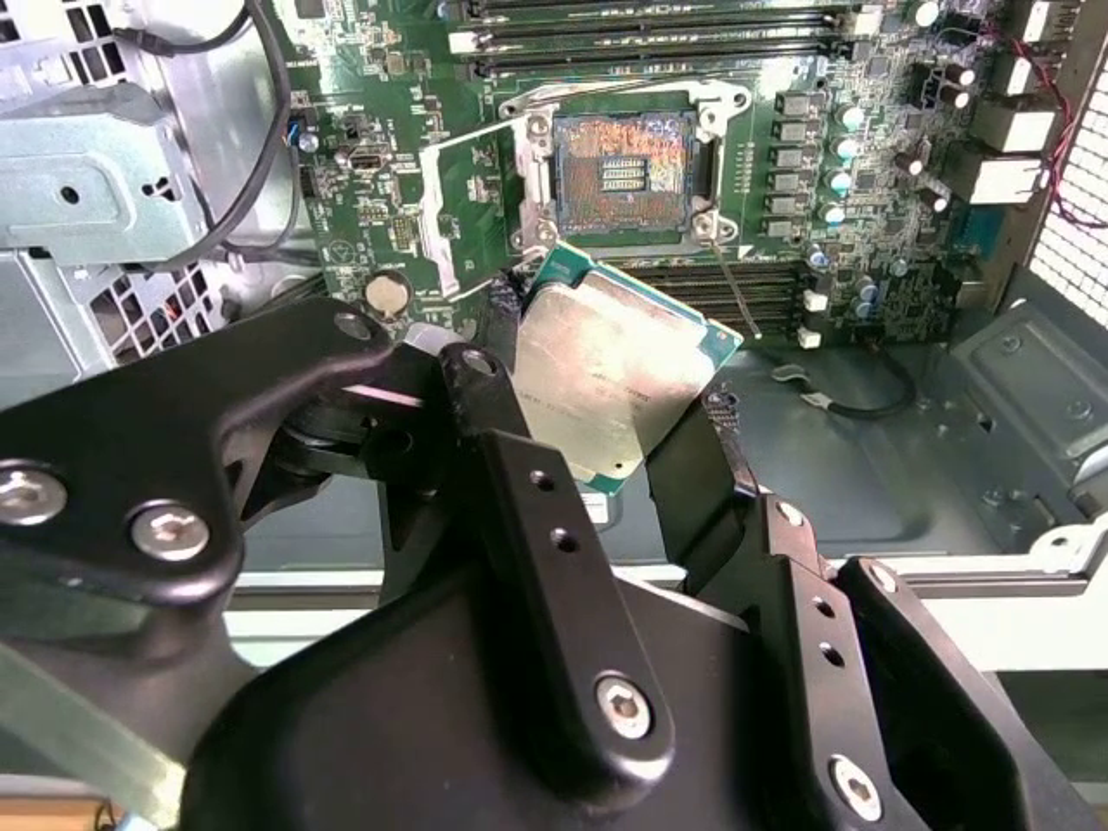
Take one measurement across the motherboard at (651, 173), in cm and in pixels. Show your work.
Real size ≈ 30.1 cm
Edges: (302, 173), (1039, 173)
Apparent size = 1039 - 302 = 737 px
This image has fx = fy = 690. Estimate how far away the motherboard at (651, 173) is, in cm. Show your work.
Depth = focal length · real size / apparent size = 690 · 30.1 / 737 = 28.2 cm
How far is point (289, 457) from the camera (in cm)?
10.2
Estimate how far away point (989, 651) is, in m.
0.24
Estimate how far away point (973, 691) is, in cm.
9.4
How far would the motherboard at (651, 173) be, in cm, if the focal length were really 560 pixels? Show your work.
Depth = focal length · real size / apparent size = 560 · 30.1 / 737 = 22.9 cm
